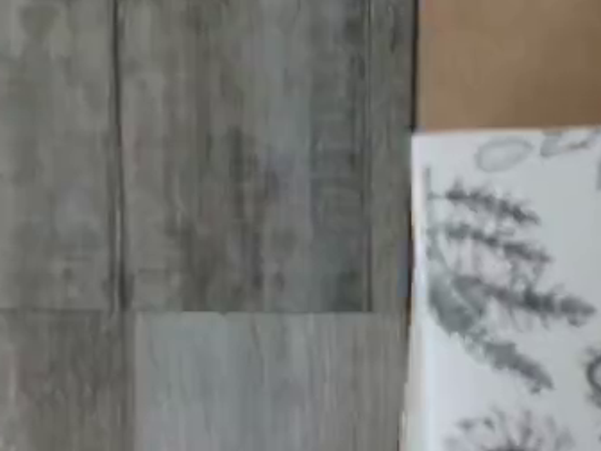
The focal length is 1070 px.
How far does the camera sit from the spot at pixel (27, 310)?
~37.9 cm

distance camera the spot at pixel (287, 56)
~37.3 cm

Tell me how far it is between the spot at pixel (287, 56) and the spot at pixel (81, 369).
~12.8 cm

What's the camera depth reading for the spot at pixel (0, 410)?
~37.8 cm

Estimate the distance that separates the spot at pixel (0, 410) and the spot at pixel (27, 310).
~3.5 cm

